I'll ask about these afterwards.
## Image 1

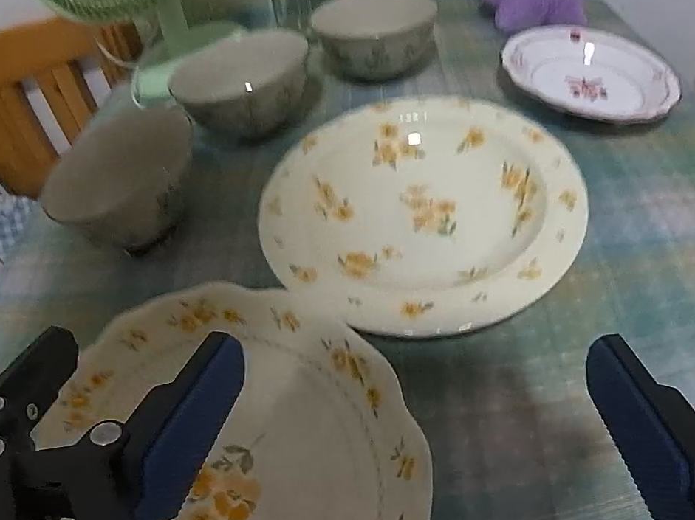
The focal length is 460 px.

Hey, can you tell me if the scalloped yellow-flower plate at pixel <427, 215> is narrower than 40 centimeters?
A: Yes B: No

A

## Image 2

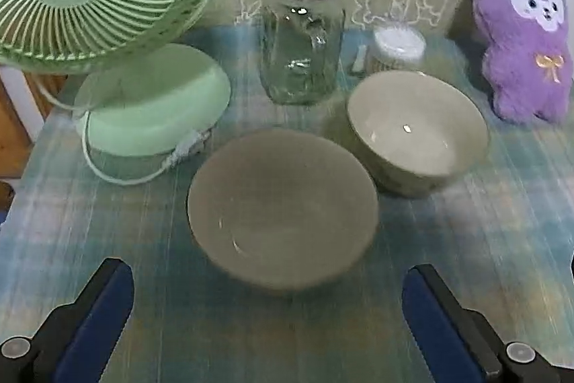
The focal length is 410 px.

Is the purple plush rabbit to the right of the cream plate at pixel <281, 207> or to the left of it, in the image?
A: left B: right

B

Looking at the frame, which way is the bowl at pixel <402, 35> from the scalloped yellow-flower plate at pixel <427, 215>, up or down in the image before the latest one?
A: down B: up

B

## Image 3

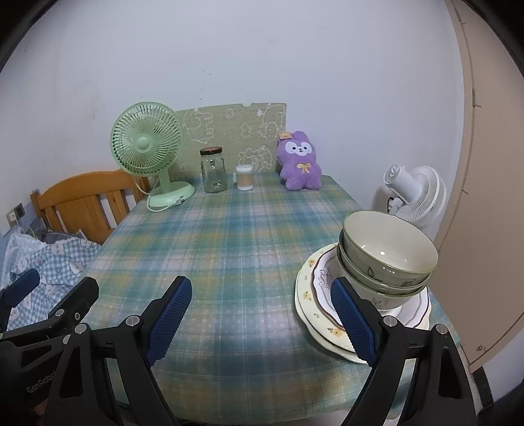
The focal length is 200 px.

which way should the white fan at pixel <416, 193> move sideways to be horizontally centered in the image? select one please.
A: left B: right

A

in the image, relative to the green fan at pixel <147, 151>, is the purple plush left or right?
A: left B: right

B

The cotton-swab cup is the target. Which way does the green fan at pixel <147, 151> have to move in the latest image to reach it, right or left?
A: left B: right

B

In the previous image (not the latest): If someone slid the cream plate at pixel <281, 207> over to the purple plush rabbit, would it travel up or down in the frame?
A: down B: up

B

